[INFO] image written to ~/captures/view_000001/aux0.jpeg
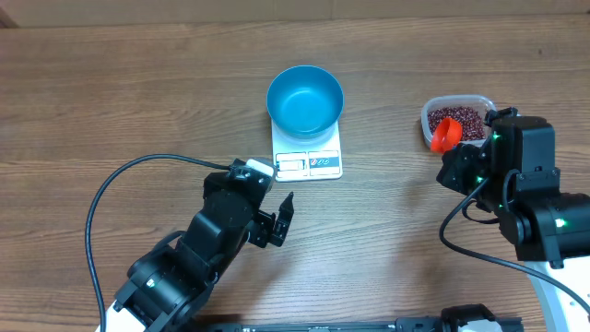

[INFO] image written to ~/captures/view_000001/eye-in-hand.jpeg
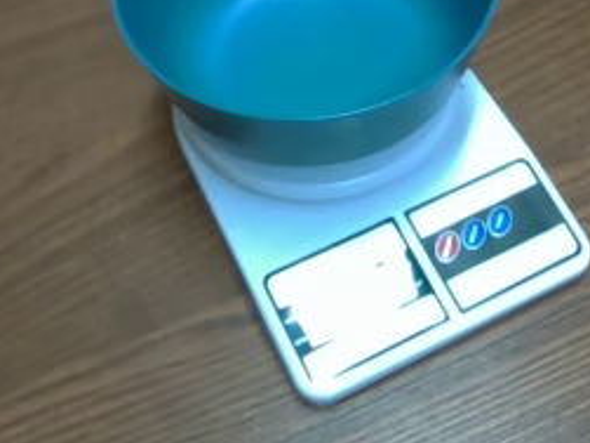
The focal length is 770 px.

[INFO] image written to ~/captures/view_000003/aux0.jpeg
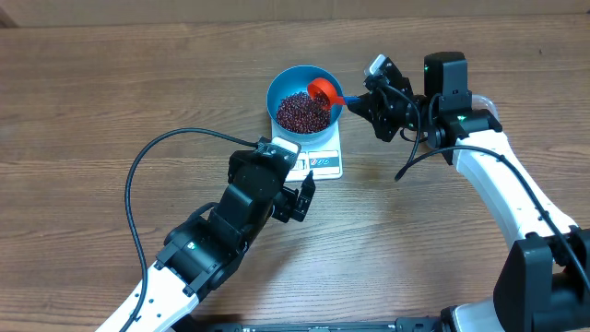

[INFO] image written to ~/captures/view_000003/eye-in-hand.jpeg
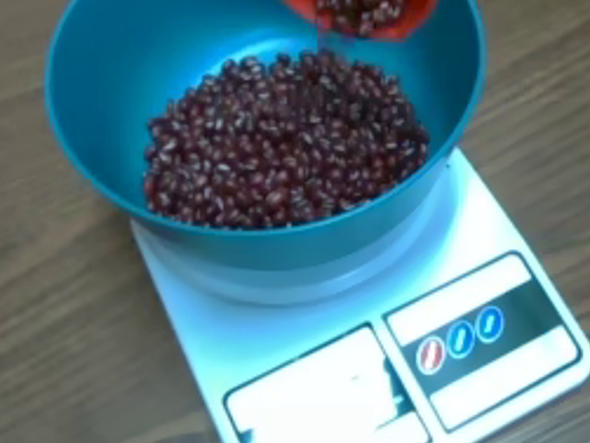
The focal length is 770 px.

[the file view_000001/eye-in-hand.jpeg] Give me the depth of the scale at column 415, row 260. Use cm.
35.0 cm.
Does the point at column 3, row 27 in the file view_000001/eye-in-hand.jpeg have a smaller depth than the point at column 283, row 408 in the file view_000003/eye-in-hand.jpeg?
Nope.
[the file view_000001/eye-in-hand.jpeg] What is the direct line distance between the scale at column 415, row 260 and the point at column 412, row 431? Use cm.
7.7 cm.
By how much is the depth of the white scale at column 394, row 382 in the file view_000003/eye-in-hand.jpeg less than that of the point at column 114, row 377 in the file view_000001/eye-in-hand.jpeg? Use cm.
5.1 cm.
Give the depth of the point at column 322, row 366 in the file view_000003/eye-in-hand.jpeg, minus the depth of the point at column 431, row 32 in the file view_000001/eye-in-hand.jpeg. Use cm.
-6.7 cm.
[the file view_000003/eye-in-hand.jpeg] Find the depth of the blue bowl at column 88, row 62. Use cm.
32.3 cm.
